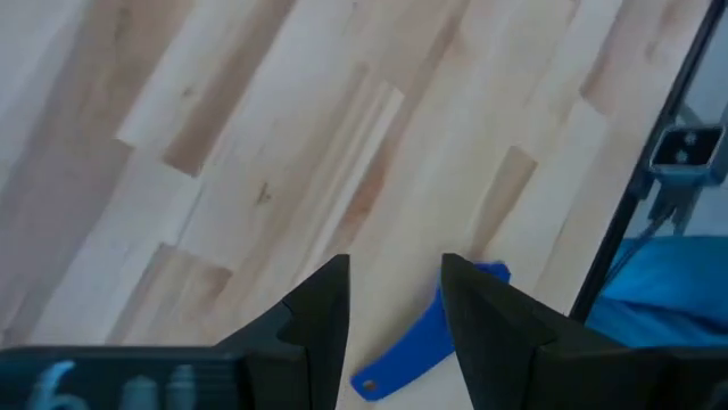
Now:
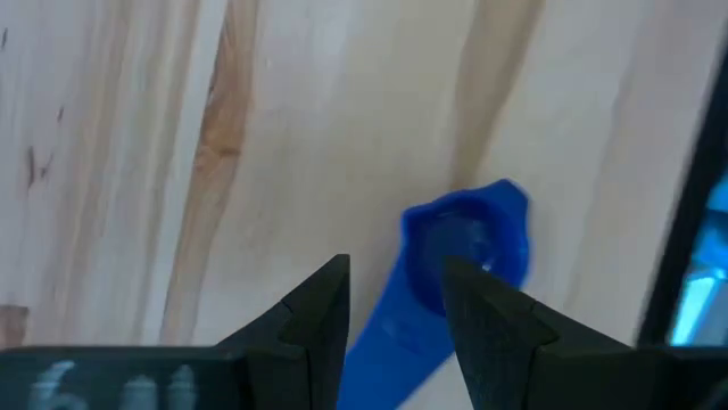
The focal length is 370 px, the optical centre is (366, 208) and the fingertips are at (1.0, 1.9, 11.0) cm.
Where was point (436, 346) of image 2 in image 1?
[440, 351]
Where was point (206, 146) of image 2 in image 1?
[353, 204]
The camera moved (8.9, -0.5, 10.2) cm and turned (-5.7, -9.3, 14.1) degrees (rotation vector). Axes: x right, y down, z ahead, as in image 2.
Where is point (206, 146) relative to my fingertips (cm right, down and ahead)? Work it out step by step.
In image 1: (353, 204)
Lens distortion: small
Without the rotation = (353, 204) rotated by (5.7, 9.3, -14.1) degrees = (408, 163)
Disparity in x = 408 − 206 = 202 px
Pixels from centre = 408 − 366 = 42 px
Depth = (focal length × move right − pixels from centre × move ahead) ÷ disparity = (370 × 8.9 − 42 × 10.2) ÷ 202 = (3293 − 428.4) ÷ 202 = 2864.6 ÷ 202 = 14.2 cm
Right of the camera = (x − centre x) × depth ÷ focal length = (206 − 366) × 14.2 ÷ 370 = -6.1 cm
Down from the camera = (y − centre y) × depth ÷ focal length = (146 − 208) × 14.2 ÷ 370 = -2.4 cm
Offset = (right, down, depth) − fingertips = (-6.1, -2.4, 14.2) − (1.0, 1.9, 11.0) = (-7.1, -4.3, 3.2) cm
Between the fingers? no
